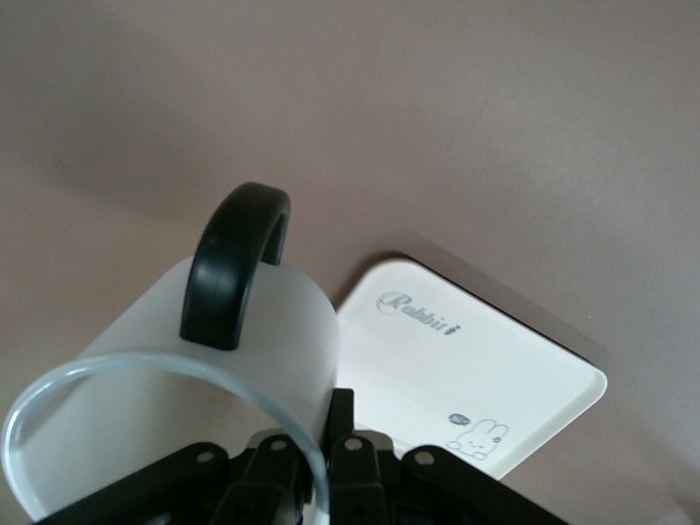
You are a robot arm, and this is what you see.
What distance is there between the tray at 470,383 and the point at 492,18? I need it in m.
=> 0.34 metres
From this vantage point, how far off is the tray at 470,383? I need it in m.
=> 0.45 metres
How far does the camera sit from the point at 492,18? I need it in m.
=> 0.29 metres
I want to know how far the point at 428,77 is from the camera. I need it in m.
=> 0.31 metres
